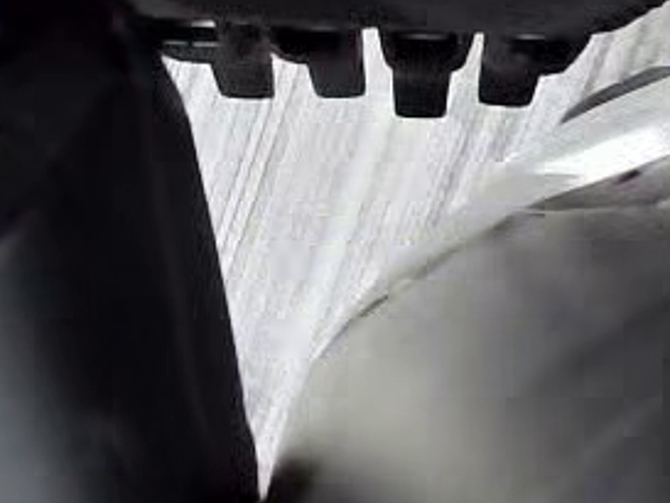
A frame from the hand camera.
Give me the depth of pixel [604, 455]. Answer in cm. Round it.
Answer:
8
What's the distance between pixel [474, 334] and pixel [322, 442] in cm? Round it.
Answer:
2
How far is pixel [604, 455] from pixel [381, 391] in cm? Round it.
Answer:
3
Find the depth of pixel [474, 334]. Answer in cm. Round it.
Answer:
10
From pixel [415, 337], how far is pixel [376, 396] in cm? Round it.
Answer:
1
